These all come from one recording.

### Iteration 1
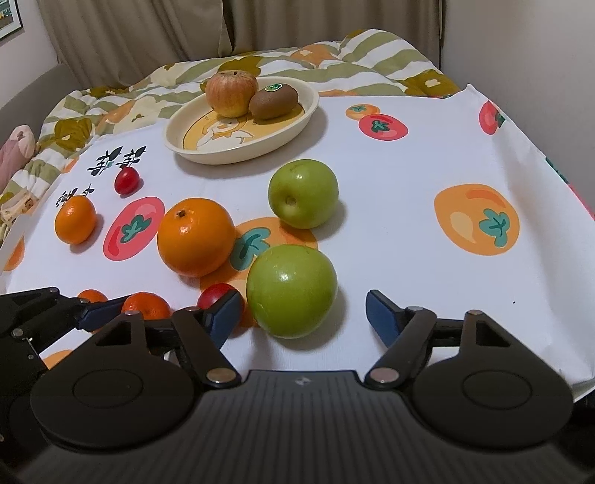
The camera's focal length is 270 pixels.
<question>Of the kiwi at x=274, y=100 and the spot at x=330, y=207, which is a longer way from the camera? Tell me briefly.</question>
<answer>The kiwi at x=274, y=100 is further away.</answer>
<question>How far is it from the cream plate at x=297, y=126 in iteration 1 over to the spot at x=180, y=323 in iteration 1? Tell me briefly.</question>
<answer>roughly 23.7 centimetres</answer>

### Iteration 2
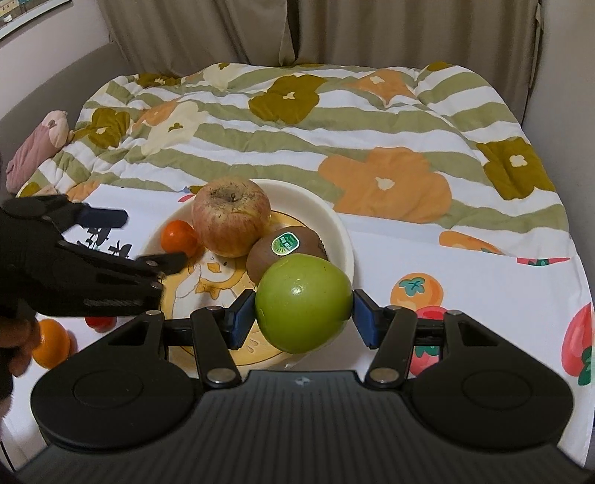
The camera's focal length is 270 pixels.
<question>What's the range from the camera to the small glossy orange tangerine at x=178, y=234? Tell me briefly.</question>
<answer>Approximately 24.2 centimetres.</answer>
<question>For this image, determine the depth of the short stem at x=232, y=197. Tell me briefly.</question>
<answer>About 22.2 centimetres from the camera.</answer>
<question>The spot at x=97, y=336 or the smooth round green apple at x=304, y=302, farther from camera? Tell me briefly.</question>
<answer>The spot at x=97, y=336.</answer>

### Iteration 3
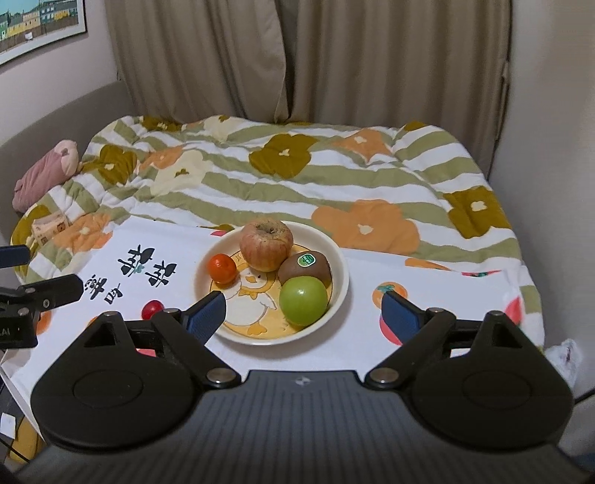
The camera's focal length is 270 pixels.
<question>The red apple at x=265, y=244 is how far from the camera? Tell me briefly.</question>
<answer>Maybe 33.3 centimetres.</answer>
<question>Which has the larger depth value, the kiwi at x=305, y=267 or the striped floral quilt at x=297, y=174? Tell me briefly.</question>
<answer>The striped floral quilt is further away.</answer>
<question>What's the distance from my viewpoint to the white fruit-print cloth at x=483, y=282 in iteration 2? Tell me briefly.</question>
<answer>Its depth is about 21.1 centimetres.</answer>
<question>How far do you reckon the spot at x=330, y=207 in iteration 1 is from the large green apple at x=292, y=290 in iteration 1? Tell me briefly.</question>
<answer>That's roughly 8.2 centimetres.</answer>
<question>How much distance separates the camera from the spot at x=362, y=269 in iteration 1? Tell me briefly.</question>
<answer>I'd say 19.5 centimetres.</answer>
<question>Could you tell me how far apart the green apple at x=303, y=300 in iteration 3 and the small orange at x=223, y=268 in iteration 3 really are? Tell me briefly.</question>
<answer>Just about 12.0 centimetres.</answer>
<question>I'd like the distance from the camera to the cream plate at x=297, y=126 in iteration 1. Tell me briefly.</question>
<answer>Looks like 27.3 centimetres.</answer>
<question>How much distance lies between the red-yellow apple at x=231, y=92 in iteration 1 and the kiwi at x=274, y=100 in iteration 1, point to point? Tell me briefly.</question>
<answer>Somewhere around 5.6 centimetres.</answer>
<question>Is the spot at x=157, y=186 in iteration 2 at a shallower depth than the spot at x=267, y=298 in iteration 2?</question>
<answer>no</answer>
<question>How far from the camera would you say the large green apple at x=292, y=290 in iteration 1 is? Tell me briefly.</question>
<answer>The large green apple at x=292, y=290 in iteration 1 sits about 13.9 centimetres away.</answer>
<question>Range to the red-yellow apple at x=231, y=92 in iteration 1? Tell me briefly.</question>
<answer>It's roughly 30.6 centimetres from the lens.</answer>
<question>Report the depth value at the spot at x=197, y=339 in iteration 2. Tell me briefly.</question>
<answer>Approximately 7.4 centimetres.</answer>
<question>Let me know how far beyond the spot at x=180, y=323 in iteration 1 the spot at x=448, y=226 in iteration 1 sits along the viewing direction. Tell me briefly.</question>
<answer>About 12.5 centimetres further away.</answer>
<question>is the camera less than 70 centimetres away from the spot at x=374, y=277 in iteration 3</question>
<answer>yes</answer>
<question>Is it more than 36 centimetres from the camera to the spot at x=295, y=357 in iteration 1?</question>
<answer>no</answer>
